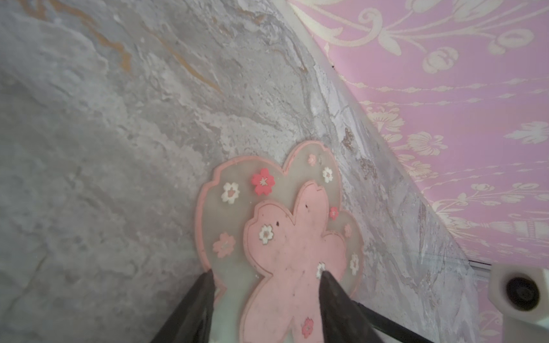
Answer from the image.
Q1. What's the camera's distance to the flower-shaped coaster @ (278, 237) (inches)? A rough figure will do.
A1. 5 inches

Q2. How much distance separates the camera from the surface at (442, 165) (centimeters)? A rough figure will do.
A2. 30 centimeters

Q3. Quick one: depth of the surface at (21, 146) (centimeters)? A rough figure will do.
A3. 6 centimeters

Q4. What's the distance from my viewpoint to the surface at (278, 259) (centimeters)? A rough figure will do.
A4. 13 centimeters

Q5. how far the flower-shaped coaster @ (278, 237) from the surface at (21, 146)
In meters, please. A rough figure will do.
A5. 0.11 meters

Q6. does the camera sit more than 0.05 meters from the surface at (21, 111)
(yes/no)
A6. yes

